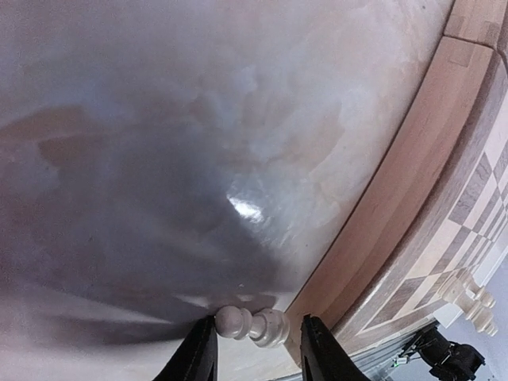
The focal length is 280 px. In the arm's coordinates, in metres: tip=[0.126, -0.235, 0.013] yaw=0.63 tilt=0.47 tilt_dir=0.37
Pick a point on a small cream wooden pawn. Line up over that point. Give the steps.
Small cream wooden pawn: pixel (267, 329)
Where the gripper would land: (256, 327)
Error right in the picture ≈ 0.004 m
Error up in the picture ≈ -0.003 m
Picture right, in the arm's axes = (cos(yaw), sin(yaw)) = (cos(0.63), sin(0.63)) = (0.808, 0.589)
Picture up, in the arm's axes = (-sin(yaw), cos(yaw)) = (-0.589, 0.808)
Move = error right × picture right + error up × picture up = 0.004 × (0.808, 0.589) + (-0.003) × (-0.589, 0.808) = (0.005, 0.000) m
New position = tip + move = (0.126, -0.235) + (0.005, 0.000) = (0.131, -0.235) m
Length of the move = √(0.005² + 0.000²) = 0.005 m
Lined up already (within 0.02 m)? 0.005 < 0.02, so yes
